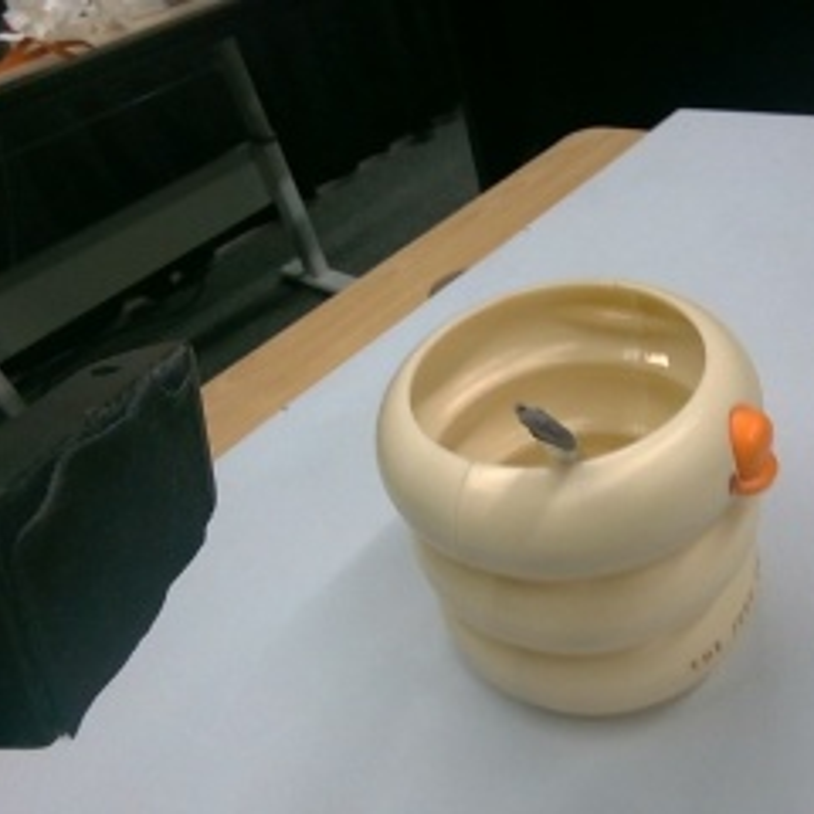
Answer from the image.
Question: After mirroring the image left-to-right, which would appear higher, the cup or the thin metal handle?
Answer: the thin metal handle

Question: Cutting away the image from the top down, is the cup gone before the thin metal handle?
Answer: no

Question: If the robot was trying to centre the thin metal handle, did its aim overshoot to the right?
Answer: no

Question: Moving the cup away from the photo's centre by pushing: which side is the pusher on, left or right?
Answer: left

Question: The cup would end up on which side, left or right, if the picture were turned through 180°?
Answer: left

